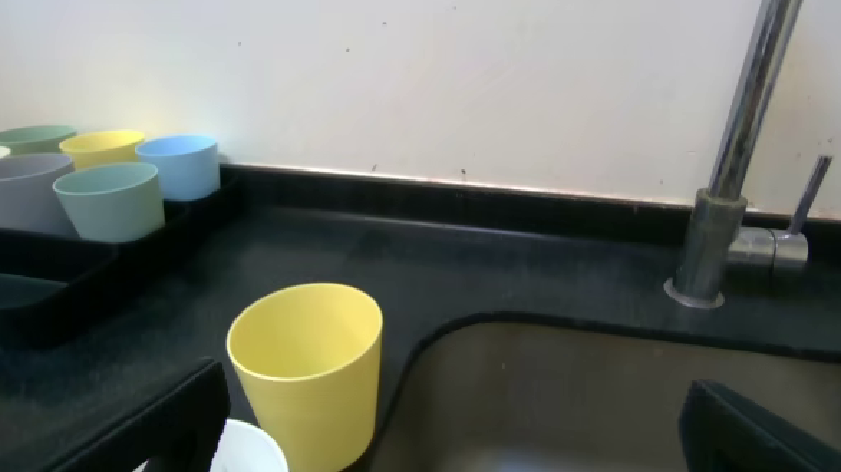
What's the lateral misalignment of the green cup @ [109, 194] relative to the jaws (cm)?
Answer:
left 29.0 cm
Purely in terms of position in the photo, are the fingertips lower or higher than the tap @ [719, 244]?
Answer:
lower
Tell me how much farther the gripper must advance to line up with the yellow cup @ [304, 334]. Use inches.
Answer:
5.5 in
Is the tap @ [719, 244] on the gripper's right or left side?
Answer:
right
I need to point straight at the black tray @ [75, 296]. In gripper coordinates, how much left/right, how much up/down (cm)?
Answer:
left 28.7 cm / down 13.5 cm
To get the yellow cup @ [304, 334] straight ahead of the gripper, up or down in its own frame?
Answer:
down
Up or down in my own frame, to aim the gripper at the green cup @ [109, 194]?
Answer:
down
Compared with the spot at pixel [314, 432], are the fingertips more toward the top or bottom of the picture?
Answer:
top
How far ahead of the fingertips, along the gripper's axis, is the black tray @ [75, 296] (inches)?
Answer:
8.0 in
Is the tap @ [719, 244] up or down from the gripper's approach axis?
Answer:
down
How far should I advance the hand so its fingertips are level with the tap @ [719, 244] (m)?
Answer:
0.261 m
